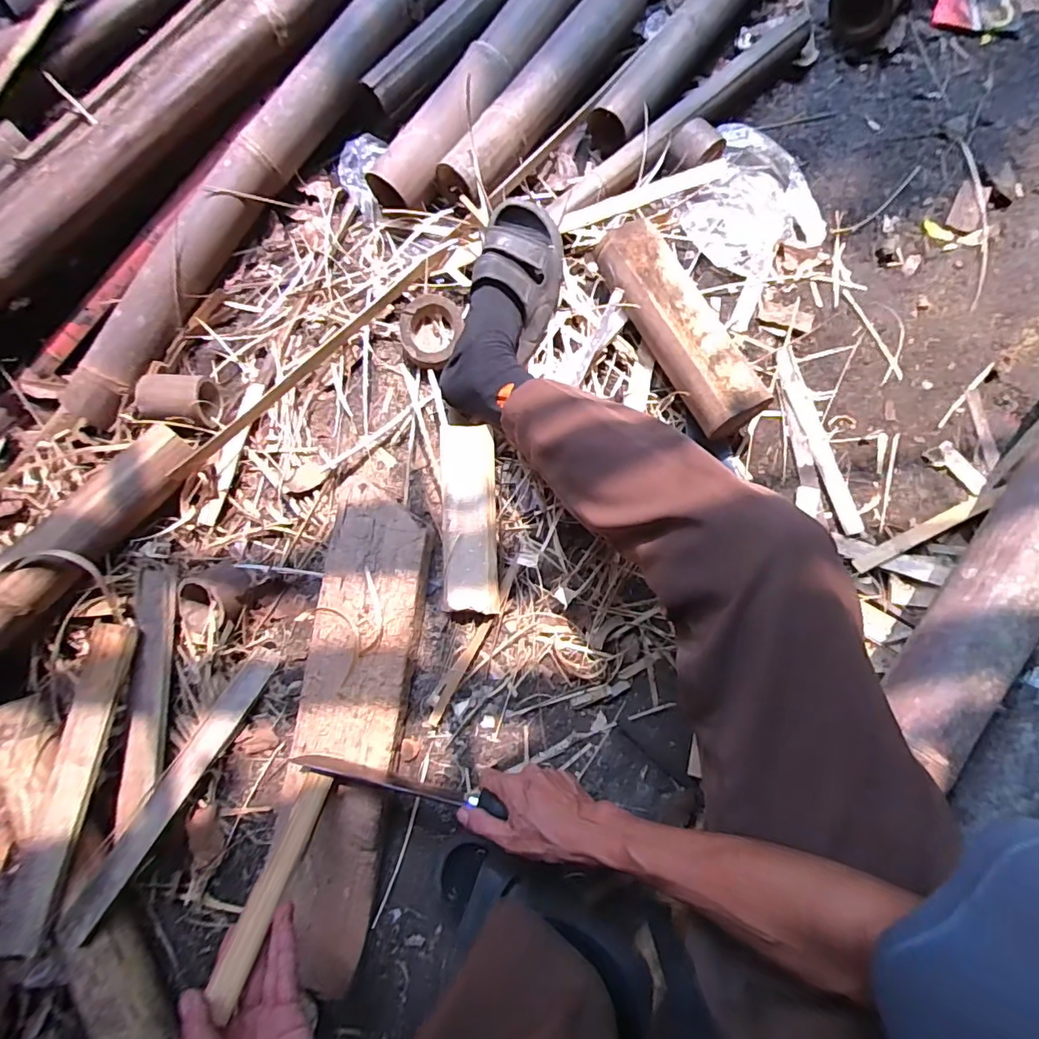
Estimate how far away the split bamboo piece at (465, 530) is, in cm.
65.8
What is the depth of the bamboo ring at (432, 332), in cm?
70.9
